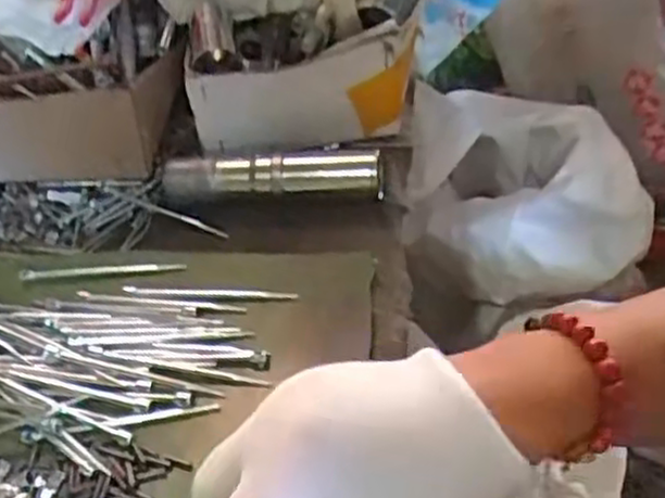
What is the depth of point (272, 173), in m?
0.444
